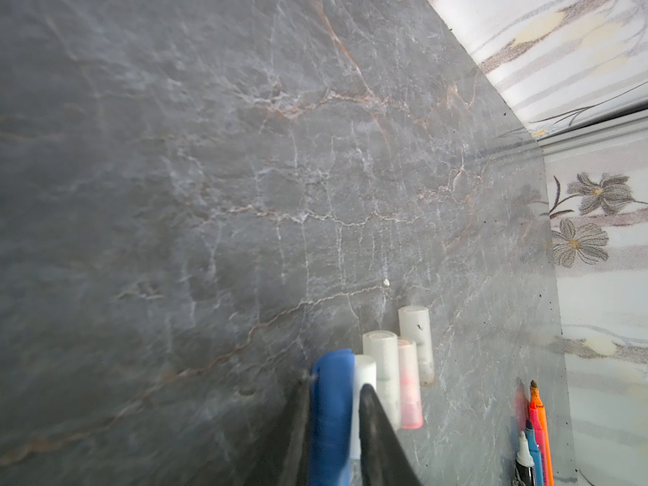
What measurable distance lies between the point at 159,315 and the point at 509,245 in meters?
0.349

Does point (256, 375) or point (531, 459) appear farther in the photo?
point (531, 459)

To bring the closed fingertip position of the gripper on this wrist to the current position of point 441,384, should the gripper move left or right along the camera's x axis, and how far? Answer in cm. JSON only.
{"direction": "right", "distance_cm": 7.3}

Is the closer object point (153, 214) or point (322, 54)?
point (153, 214)

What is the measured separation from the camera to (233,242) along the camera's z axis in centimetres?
8.8

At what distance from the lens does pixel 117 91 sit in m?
0.070

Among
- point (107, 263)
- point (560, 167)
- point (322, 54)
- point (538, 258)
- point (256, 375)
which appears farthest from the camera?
point (560, 167)

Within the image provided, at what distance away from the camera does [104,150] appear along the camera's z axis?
6.7 cm

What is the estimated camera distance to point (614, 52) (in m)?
0.351

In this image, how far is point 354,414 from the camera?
0.097 meters

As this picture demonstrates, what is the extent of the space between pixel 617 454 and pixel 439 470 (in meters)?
0.707

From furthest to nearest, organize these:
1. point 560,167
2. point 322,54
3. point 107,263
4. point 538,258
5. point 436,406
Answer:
point 560,167 → point 538,258 → point 436,406 → point 322,54 → point 107,263

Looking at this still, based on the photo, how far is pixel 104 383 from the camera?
0.064 m

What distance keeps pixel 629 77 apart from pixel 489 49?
298 millimetres

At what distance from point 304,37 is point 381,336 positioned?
0.125 meters

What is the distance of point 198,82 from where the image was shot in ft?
0.274

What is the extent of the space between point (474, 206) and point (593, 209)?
539 millimetres

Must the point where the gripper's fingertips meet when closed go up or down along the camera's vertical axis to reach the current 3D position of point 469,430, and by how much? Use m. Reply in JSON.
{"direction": "down", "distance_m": 0.078}

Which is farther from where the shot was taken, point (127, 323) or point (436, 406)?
point (436, 406)

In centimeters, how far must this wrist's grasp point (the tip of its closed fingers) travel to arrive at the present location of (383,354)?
3.3

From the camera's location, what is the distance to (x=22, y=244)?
0.057 metres

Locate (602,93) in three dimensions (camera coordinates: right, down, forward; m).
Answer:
(0.479, -0.241, 0.449)

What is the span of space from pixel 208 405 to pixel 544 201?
0.630 meters

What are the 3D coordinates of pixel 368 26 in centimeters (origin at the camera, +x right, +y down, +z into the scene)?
(2.5, -11.2, 14.8)

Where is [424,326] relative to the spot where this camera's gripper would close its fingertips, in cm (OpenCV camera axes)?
(4.9, -1.0, 4.3)

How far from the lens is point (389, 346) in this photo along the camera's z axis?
0.388ft

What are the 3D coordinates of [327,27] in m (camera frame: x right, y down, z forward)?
(0.002, -0.094, 0.125)
